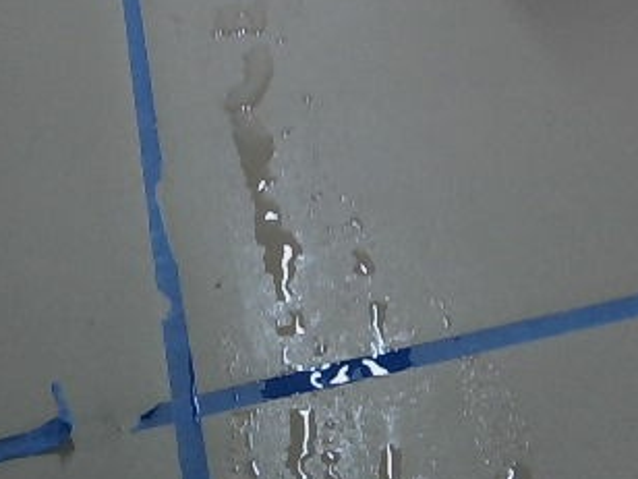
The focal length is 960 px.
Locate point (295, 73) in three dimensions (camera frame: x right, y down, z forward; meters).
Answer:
(-0.013, -0.088, 0.503)

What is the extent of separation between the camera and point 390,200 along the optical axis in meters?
0.433

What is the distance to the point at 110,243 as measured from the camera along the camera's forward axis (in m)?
0.427

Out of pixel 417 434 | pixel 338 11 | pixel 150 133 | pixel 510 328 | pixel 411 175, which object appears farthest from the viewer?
pixel 338 11

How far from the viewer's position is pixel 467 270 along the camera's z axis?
0.401 m

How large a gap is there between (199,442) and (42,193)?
165 mm

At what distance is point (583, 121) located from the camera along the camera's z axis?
1.510ft

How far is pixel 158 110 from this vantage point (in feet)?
1.611

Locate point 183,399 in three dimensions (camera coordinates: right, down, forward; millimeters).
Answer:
(-52, 61, 368)

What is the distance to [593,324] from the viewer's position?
37.8 cm

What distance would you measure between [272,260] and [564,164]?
142mm

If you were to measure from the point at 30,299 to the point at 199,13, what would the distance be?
8.58 inches

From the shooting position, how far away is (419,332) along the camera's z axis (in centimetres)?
38.1

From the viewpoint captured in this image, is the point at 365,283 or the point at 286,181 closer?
the point at 365,283

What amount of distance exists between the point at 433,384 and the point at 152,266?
0.439ft

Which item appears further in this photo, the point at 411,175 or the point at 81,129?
the point at 81,129

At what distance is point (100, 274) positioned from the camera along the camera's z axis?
1.361 ft

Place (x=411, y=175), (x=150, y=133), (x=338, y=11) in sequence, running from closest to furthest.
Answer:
1. (x=411, y=175)
2. (x=150, y=133)
3. (x=338, y=11)

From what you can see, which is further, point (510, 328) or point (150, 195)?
point (150, 195)

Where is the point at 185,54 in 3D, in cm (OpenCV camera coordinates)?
(-7.4, -10.2, 52.3)

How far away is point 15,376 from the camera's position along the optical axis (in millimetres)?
380

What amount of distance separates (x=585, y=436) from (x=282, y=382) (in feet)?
0.367

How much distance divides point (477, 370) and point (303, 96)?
0.187m
